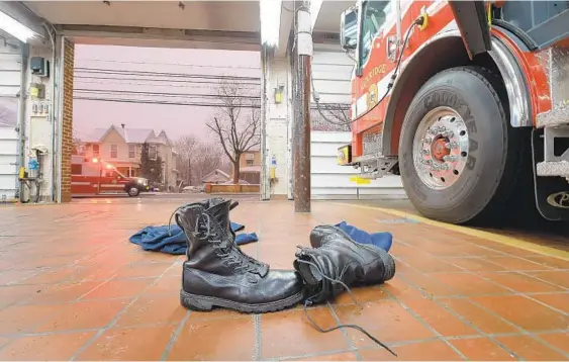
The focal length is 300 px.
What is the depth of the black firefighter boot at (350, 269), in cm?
108.1
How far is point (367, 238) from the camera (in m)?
1.584
